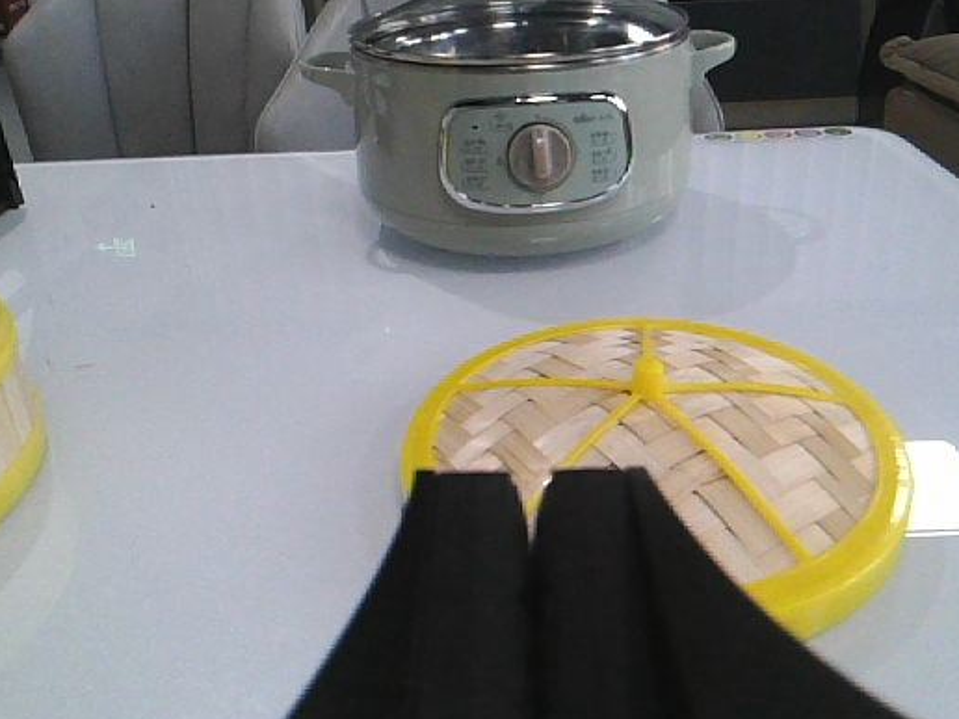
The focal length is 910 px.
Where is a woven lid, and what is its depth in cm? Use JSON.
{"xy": [774, 456], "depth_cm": 37.1}
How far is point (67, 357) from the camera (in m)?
0.532
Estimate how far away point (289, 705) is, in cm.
31.1
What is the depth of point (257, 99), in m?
1.416
